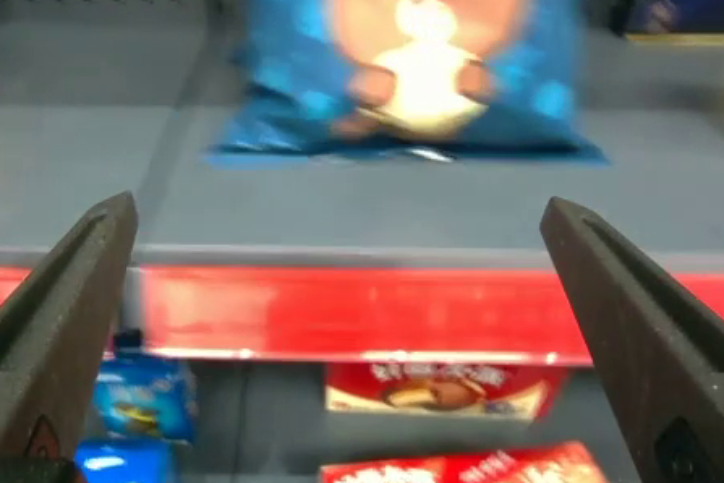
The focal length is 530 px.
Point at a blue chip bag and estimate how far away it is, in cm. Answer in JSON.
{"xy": [410, 52], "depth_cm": 23.9}
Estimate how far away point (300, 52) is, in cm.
24.6
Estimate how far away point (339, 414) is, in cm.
61.7
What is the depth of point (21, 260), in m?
0.23
